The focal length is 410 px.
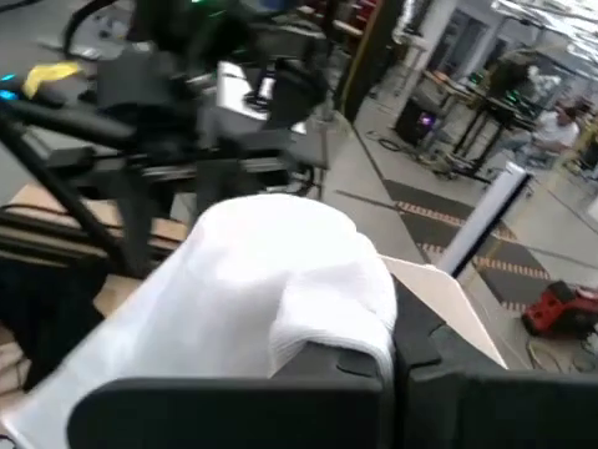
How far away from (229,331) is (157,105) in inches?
8.23

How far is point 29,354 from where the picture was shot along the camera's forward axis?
50.0 cm

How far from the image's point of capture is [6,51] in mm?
2893

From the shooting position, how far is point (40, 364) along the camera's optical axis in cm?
48.4

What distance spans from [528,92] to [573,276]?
213.2 centimetres

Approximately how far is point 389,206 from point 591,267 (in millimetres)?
2255

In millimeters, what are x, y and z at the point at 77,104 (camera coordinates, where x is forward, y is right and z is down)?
(934, -497, -271)

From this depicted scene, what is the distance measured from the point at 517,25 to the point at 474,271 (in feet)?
10.662

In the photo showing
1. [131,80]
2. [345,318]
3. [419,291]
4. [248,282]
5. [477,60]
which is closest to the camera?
[345,318]

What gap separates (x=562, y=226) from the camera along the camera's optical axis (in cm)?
458.1

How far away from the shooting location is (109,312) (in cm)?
61.4

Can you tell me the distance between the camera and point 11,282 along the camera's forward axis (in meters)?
0.530

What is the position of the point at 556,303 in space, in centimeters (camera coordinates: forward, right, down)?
(244.5, 162.8, 50.1)

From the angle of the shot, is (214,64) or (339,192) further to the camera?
(339,192)

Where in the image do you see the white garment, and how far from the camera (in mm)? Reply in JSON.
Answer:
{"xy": [329, 311], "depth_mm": 80}

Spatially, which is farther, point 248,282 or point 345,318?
point 248,282

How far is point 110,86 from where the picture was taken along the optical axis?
10.49 inches

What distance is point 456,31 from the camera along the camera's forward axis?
4.736 metres
